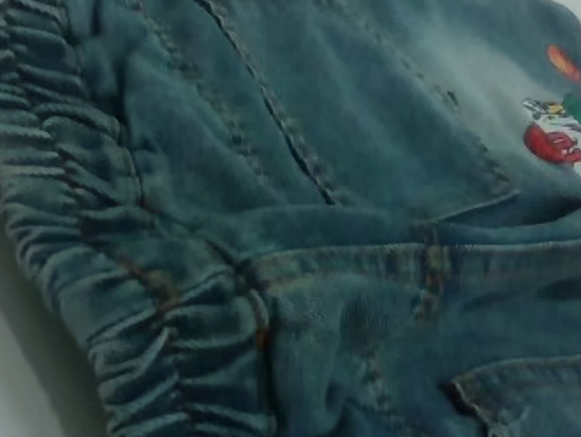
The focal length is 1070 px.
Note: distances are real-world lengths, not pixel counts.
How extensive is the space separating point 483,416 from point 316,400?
0.09m

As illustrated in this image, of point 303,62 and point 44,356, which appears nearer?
point 44,356

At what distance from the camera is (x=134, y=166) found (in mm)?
284

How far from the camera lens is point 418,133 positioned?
479mm

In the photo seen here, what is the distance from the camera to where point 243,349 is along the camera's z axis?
255 millimetres

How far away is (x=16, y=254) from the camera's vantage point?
251 mm

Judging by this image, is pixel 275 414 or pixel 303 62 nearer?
pixel 275 414

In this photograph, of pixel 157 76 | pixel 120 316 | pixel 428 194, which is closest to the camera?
pixel 120 316

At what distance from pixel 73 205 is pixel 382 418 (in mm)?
102

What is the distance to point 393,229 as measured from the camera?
320 millimetres

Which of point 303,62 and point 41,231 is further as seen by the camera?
point 303,62

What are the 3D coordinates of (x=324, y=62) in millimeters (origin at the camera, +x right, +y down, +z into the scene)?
(14, -65, 461)

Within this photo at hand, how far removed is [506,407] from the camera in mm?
349

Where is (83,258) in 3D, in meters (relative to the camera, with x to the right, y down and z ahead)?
(-0.048, 0.009, 0.245)

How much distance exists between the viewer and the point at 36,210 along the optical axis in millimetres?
250

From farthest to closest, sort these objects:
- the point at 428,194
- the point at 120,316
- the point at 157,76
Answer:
the point at 428,194, the point at 157,76, the point at 120,316

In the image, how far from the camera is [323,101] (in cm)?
43.5

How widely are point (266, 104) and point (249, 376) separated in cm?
16.4

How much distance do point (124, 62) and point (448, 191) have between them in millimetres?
182

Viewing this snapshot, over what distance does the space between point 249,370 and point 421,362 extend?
0.09 metres

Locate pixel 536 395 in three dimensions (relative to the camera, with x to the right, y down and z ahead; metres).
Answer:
(0.082, 0.060, 0.370)

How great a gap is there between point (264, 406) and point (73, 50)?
0.12 meters

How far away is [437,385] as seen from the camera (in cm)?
32.7
